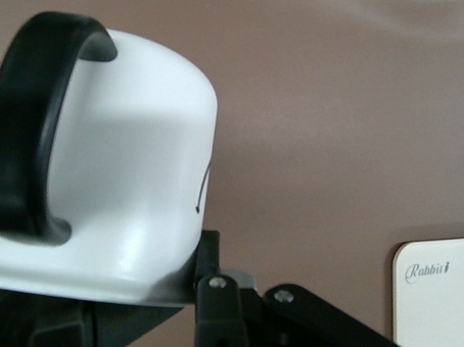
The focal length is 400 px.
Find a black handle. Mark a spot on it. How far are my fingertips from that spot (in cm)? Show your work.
Where the fingertips would meet: pixel (190, 267), depth ≈ 16.4 cm
Black handle: pixel (22, 110), depth ≈ 8.0 cm
Forward = object depth - fingertip depth = 8.0 - 16.4 = -8.4 cm
Right of the fingertips ≈ -2.9 cm
Down from the fingertips ≈ -6.4 cm
Straight-line distance = √(forward² + right² + down²) = √((-8.4)² + (-2.9)² + (-6.4)²) = 11.0 cm
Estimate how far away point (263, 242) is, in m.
0.507
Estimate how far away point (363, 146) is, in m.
0.571
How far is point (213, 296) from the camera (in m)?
0.111
